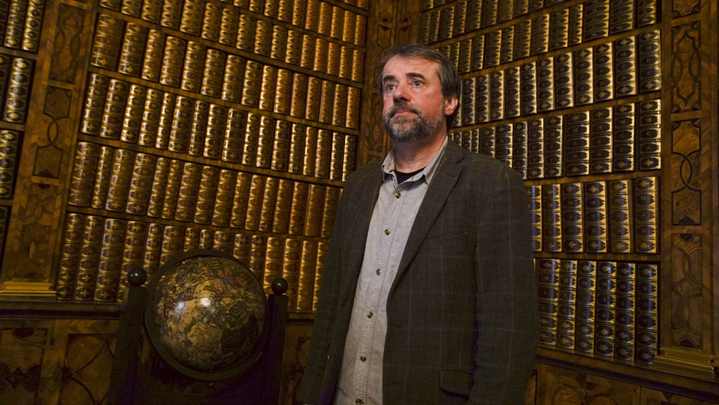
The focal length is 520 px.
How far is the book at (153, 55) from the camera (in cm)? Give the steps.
Opposite edges: (157, 30), (149, 79)
Physical span ≈ 31.8 cm
Span in the image = √((157 - 149)² + (79 - 30)²) = 50 px
Distance from the camera = focal length × physical span / span in the image = 520 × 31.8 / 50 = 330.7 cm
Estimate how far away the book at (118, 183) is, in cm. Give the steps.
Opposite edges: (125, 149), (115, 211)
Physical span ≈ 37.5 cm
Span in the image = √((125 - 115)² + (211 - 149)²) = 63 px
Distance from the camera = focal length × physical span / span in the image = 520 × 37.5 / 63 = 309.5 cm
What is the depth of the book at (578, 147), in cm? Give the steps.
Opposite edges: (576, 113), (576, 174)
Physical span ≈ 35.1 cm
Span in the image = 174 - 113 = 61 px
Distance from the camera = focal length × physical span / span in the image = 520 × 35.1 / 61 = 299.2 cm
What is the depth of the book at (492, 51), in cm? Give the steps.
Opposite edges: (493, 31), (491, 66)
Physical span ≈ 23.7 cm
Span in the image = √((493 - 491)² + (66 - 31)²) = 35 px
Distance from the camera = focal length × physical span / span in the image = 520 × 23.7 / 35 = 352.1 cm
